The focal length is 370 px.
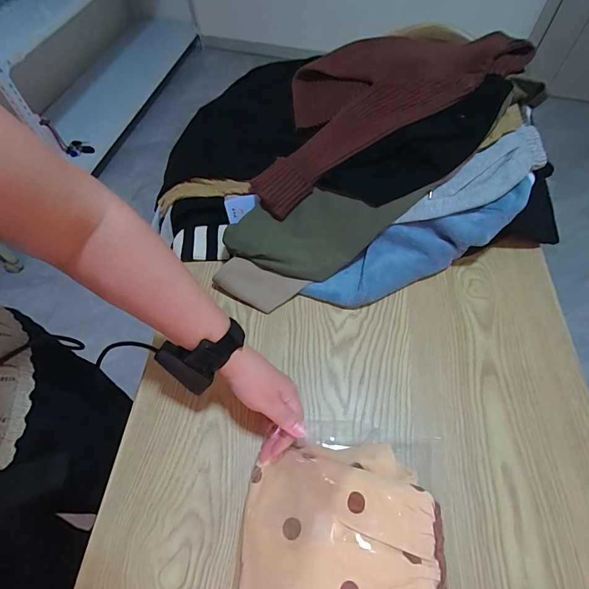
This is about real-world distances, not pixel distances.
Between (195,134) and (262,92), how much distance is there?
14.7 cm

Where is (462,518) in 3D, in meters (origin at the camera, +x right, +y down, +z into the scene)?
(0.186, 0.248, 0.412)

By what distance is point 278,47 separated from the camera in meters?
1.883

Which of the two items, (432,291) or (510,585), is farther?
(432,291)

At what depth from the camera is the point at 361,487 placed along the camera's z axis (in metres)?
0.379

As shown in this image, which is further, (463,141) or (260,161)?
(260,161)

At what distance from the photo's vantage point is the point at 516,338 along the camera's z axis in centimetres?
54.1

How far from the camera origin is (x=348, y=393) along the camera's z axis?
0.488 m

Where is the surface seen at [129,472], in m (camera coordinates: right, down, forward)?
(-0.193, 0.209, 0.436)

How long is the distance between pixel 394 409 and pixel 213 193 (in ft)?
1.403

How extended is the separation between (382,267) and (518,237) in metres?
0.261

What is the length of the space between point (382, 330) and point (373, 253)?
11.9cm

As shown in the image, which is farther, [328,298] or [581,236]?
[581,236]

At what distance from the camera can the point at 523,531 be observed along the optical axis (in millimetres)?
409

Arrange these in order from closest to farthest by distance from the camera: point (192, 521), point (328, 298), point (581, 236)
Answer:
1. point (192, 521)
2. point (328, 298)
3. point (581, 236)

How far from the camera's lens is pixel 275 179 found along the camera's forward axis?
1.873ft

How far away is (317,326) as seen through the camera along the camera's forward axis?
0.540 m

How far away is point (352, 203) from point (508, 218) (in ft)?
0.768

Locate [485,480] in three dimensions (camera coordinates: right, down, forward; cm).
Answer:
(22.4, 21.7, 43.5)

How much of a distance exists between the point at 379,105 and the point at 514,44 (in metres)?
0.232

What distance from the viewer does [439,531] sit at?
37.0 centimetres

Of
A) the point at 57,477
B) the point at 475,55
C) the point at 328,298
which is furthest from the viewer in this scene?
the point at 475,55

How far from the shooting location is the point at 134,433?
0.462 metres
